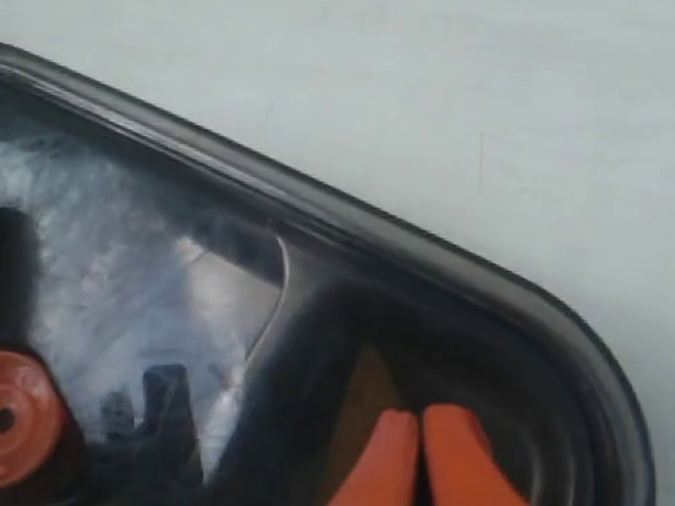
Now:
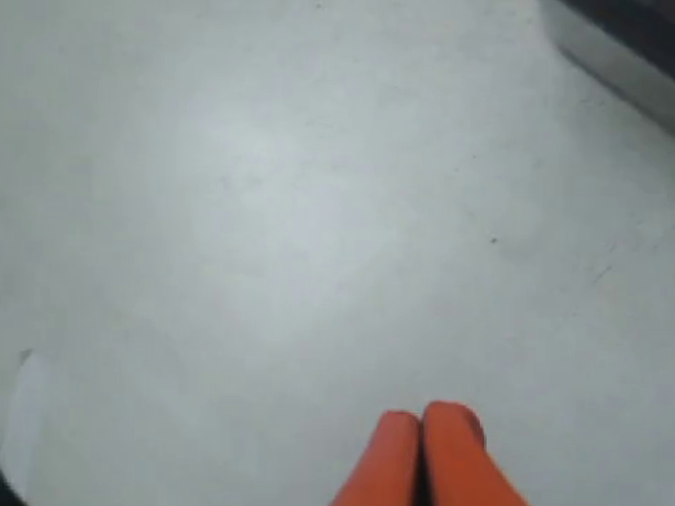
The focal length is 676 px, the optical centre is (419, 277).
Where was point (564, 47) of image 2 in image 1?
out of view
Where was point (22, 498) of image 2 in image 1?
out of view
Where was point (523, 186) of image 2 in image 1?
out of view
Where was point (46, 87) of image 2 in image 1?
out of view
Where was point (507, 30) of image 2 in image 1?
out of view
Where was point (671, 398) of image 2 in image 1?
out of view
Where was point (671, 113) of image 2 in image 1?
out of view
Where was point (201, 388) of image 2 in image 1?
out of view
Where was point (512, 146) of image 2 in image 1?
out of view
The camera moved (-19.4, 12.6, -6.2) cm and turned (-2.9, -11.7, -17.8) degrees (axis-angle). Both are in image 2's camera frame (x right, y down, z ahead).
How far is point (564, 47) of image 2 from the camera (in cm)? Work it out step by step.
Match in image 1: out of view, so can't triangulate
Depth by eye ≈ 30.0 cm
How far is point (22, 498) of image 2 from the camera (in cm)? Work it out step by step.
Match in image 1: out of view, so can't triangulate
Depth by eye ≈ 31.3 cm
